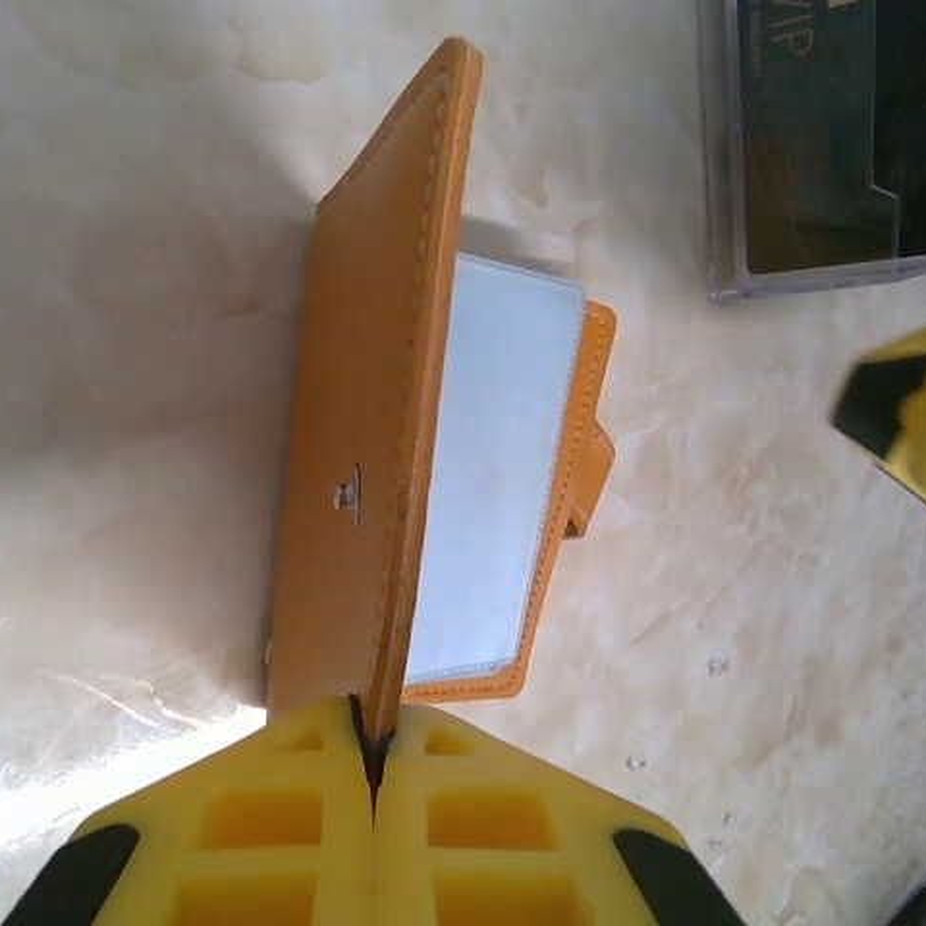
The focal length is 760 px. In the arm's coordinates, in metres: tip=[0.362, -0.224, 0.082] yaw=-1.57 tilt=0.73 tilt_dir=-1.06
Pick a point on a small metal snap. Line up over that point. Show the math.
Small metal snap: pixel (348, 496)
Where the gripper would land: (162, 613)
Error right in the image ≈ 0.007 m
Error up in the image ≈ 0.028 m
Image right, in the arm's axes = (cos(yaw), sin(yaw)) = (cos(-1.57), sin(-1.57)) = (0.001, -1.000)
Image up, in the arm's axes = (-sin(yaw), cos(yaw)) = (1.000, 0.001)
Move = error right × image right + error up × image up = 0.007 × (0.001, -1.000) + 0.028 × (1.000, 0.001) = (0.028, -0.007) m
Goal = tip + move = (0.362, -0.224) + (0.028, -0.007) = (0.390, -0.231) m
Distance to move = √(0.028² + (-0.007)²) = 0.029 m
Lined up before the move (within 0.02 m)? 0.029 ≥ 0.02, so no
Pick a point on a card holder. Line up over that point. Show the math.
Card holder: pixel (369, 384)
Where the gripper would land: (162, 613)
Error right in the image ≈ 0.007 m
Error up in the image ≈ 0.044 m
Image right, in the arm's axes = (cos(yaw), sin(yaw)) = (cos(-1.57), sin(-1.57)) = (0.001, -1.000)
Image up, in the arm's axes = (-sin(yaw), cos(yaw)) = (1.000, 0.001)
Move = error right × image right + error up × image up = 0.007 × (0.001, -1.000) + 0.044 × (1.000, 0.001) = (0.044, -0.007) m
Goal = tip + move = (0.362, -0.224) + (0.044, -0.007) = (0.406, -0.231) m
Distance to move = √(0.044² + (-0.007)²) = 0.045 m
Lined up before the move (within 0.02 m)? 0.045 ≥ 0.02, so no
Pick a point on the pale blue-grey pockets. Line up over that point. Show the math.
Pale blue-grey pockets: pixel (489, 483)
Where the gripper would land: (162, 613)
Error right in the image ≈ 0.071 m
Error up in the image ≈ 0.021 m
Image right, in the arm's axes = (cos(yaw), sin(yaw)) = (cos(-1.57), sin(-1.57)) = (0.001, -1.000)
Image up, in the arm's axes = (-sin(yaw), cos(yaw)) = (1.000, 0.001)
Move = error right × image right + error up × image up = 0.071 × (0.001, -1.000) + 0.021 × (1.000, 0.001) = (0.021, -0.071) m
Goal = tip + move = (0.362, -0.224) + (0.021, -0.071) = (0.383, -0.295) m
Distance to move = √(0.021² + (-0.071)²) = 0.074 m
Lined up before the move (within 0.02 m)? 0.074 ≥ 0.02, so no
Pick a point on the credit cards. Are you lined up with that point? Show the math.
Credit cards: pixel (845, 145)
Where the gripper would land: (162, 613)
Error right in the image ≈ 0.188 m
Error up in the image ≈ 0.110 m
Image right, in the arm's axes = (cos(yaw), sin(yaw)) = (cos(-1.57), sin(-1.57)) = (0.001, -1.000)
Image up, in the arm's axes = (-sin(yaw), cos(yaw)) = (1.000, 0.001)
Move = error right × image right + error up × image up = 0.188 × (0.001, -1.000) + 0.110 × (1.000, 0.001) = (0.110, -0.188) m
Goal = tip + move = (0.362, -0.224) + (0.110, -0.188) = (0.472, -0.412) m
Distance to move = √(0.110² + (-0.188)²) = 0.218 m
Lined up (within 0.02 m)? 0.218 ≥ 0.02, so no
